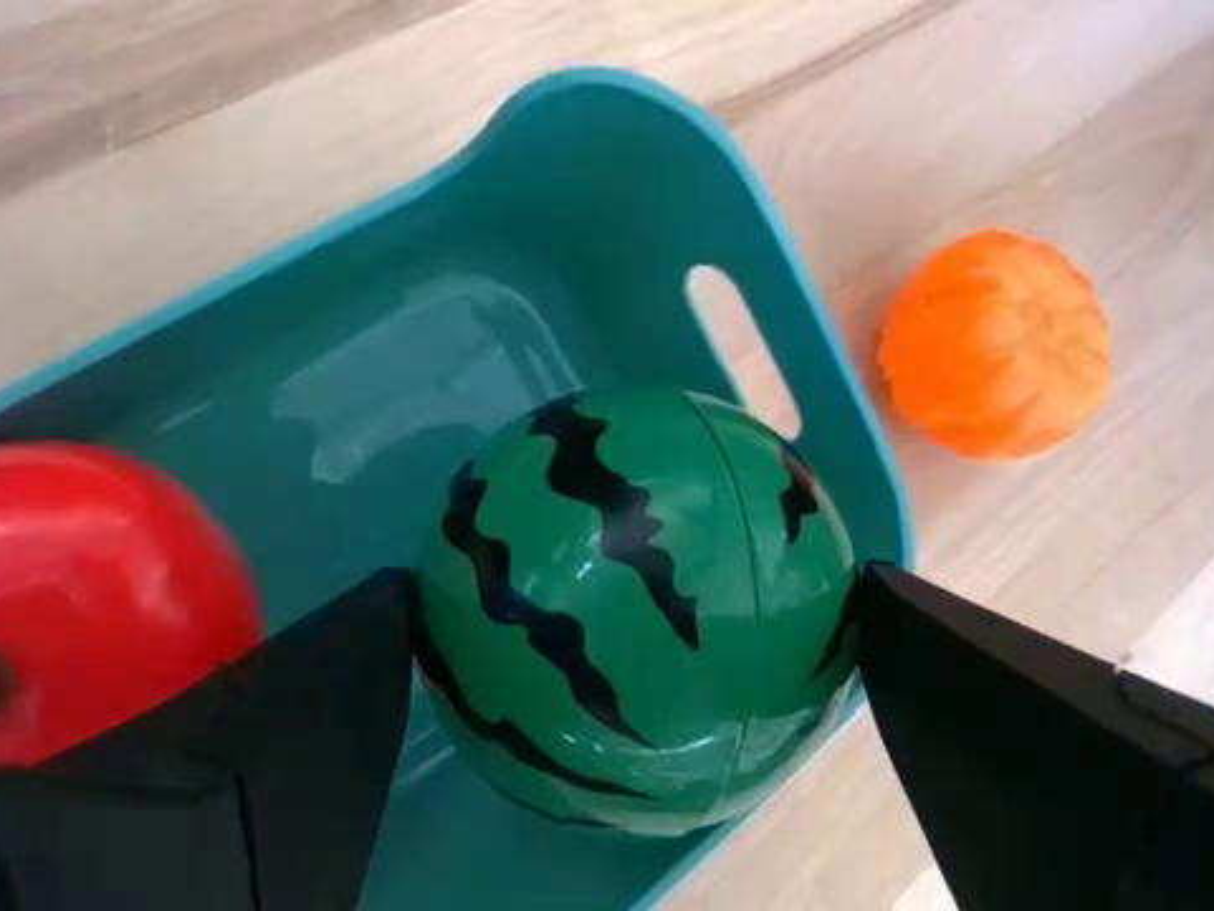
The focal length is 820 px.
Q: If I poke the left side of the striped round green toy watermelon, as seen in the image, does it move closer to the red plastic tomato at (13, 595)?
A: No
Q: If the red plastic tomato at (13, 595) drifted to the left in the image and the striped round green toy watermelon didn't move, would the two get closer horizontally?
A: No
